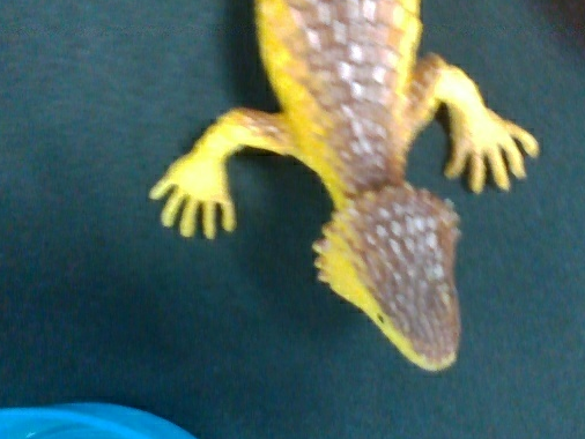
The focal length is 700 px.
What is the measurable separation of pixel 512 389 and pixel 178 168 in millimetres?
114

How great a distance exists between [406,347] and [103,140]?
0.346 feet

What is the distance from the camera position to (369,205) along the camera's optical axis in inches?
6.08

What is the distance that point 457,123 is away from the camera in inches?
7.58

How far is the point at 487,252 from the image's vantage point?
199 mm

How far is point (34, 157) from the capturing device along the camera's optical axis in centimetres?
20.5

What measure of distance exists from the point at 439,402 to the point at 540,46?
0.105m

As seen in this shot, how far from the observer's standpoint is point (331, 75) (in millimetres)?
165

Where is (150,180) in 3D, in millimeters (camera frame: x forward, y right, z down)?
(203, -40, -11)

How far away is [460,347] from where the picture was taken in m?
0.200

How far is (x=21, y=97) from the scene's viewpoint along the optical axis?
0.205 metres

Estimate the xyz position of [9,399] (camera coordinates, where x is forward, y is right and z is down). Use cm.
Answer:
(20.7, -8.0, 5.1)

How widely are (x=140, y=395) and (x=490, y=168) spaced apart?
11.9cm

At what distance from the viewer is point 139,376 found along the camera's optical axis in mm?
205

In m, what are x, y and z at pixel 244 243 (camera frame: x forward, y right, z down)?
(0.202, -0.014, 0.007)

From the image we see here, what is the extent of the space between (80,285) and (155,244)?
24mm

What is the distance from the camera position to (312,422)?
0.202m
